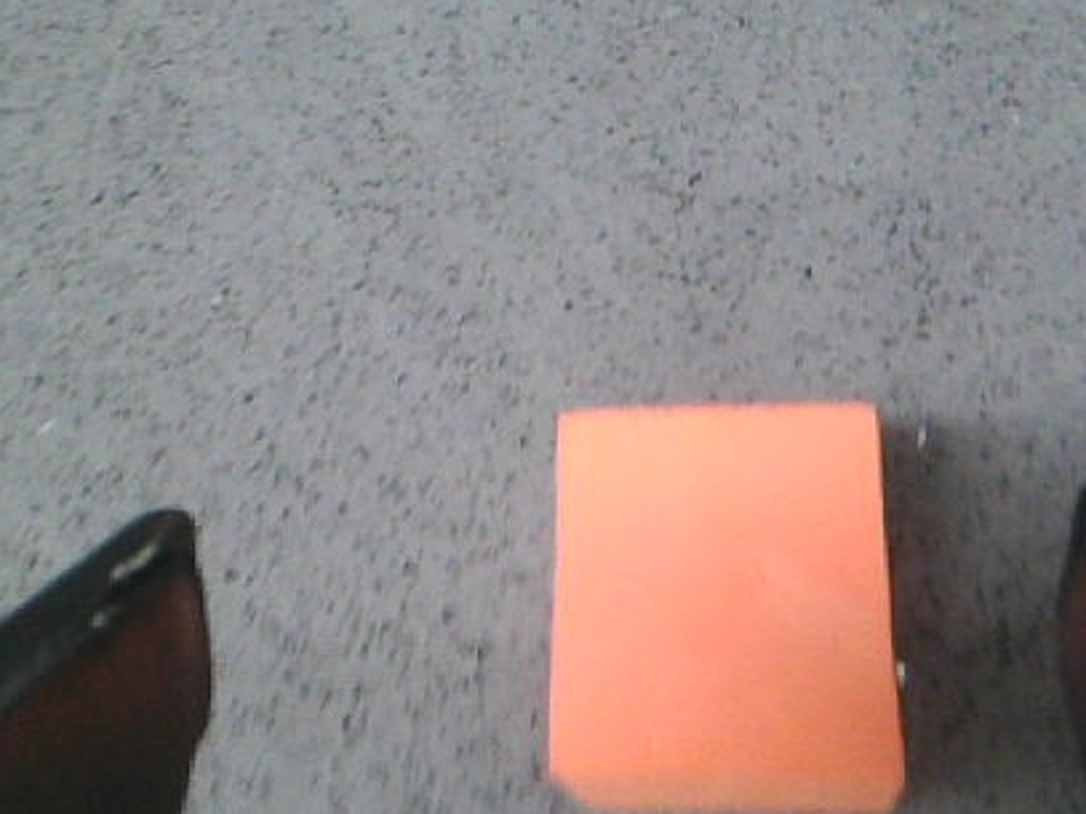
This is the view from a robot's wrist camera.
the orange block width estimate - 5.7 cm
